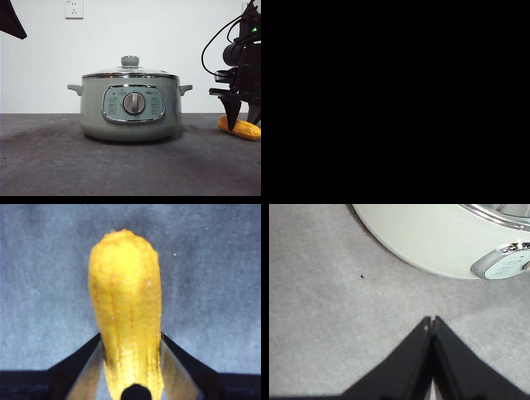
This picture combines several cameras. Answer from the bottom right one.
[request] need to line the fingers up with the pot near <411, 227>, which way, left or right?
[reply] left
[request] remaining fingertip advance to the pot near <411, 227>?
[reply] 16.6 cm
